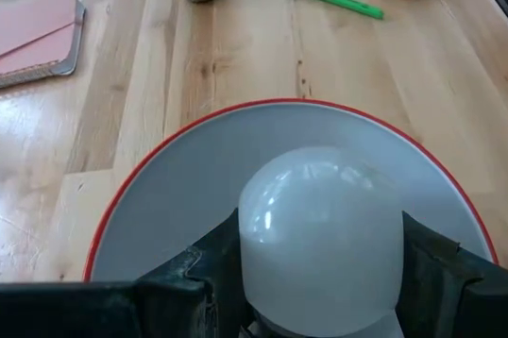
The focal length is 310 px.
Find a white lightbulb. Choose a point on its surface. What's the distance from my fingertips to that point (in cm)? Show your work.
Where the fingertips would meet: pixel (320, 224), depth ≈ 11.0 cm
White lightbulb: pixel (322, 224), depth ≈ 8.0 cm
Forward = object depth - fingertip depth = 8.0 - 11.0 = -3.0 cm
Right of the fingertips ≈ -0.2 cm
Down from the fingertips ≈ -0.5 cm
Straight-line distance = √(forward² + right² + down²) = √((-3.0)² + (-0.2)² + (-0.5)²) = 3.0 cm
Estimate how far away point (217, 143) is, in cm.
12.0
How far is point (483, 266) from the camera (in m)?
0.064
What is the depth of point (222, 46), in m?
0.330
